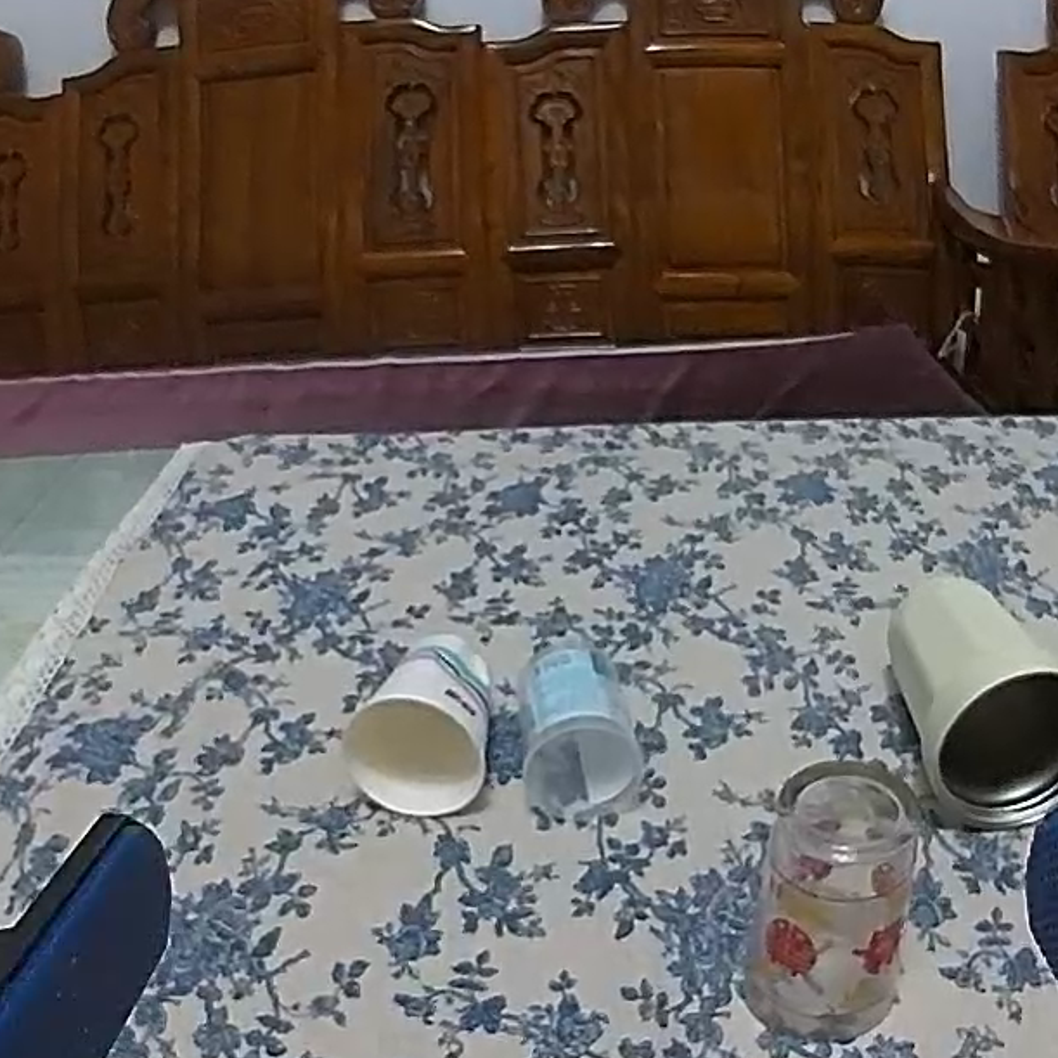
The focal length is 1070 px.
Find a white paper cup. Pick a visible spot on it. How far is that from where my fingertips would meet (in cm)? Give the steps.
Where the fingertips would meet: pixel (601, 793), depth ≈ 13.1 cm
White paper cup: pixel (416, 741), depth ≈ 50.5 cm
Ahead = object depth - fingertip depth = 50.5 - 13.1 = 37.4 cm
Right of the fingertips ≈ -9.1 cm
Down from the fingertips ≈ 7.5 cm
Total distance = √(ahead² + right² + down²) = √(37.4² + (-9.1)² + 7.5²) = 39.2 cm
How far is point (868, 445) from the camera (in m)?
0.923
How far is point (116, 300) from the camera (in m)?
1.572
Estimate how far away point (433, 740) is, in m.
0.504
